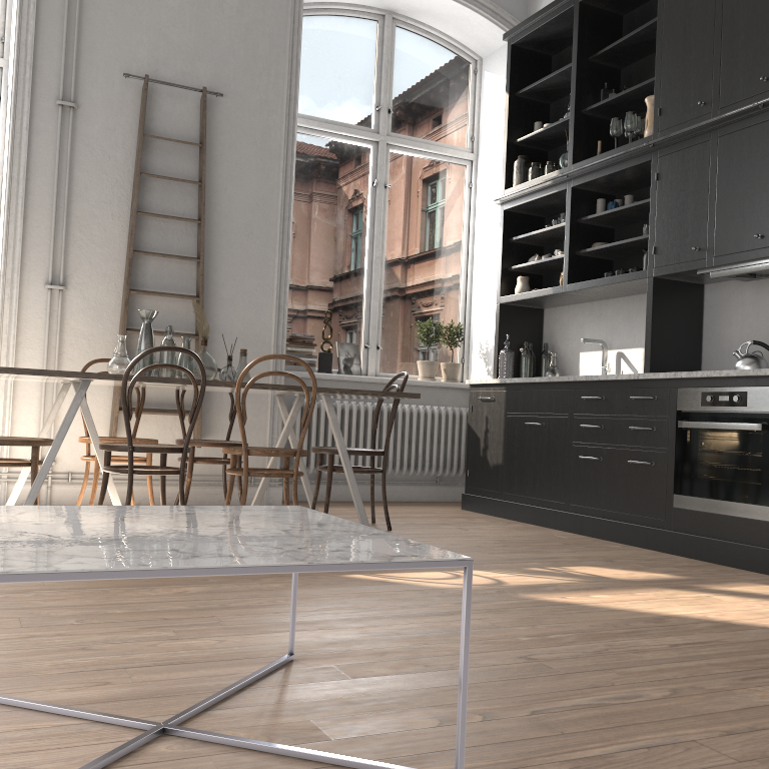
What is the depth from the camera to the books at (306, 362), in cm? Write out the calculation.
Opposite edges: (285, 363), (316, 362)
Actual span across the view ≈ 23.2 cm
Span in the image = √((316 − 285)² + (363 − 362)²) = 31 px
Focal length ≈ 890 px
Distance = focal length × actual span ÷ span in the image = 890 × 23.2 ÷ 31 = 666.1 cm
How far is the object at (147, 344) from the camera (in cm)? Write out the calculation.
Opposite edges: (147, 309), (145, 367)
Actual span across the view ≈ 31.5 cm
Span in the image = √((147 − 145)² + (367 − 309)²) = 58 px
Distance = focal length × actual span ÷ span in the image = 890 × 31.5 ÷ 58 = 483.4 cm
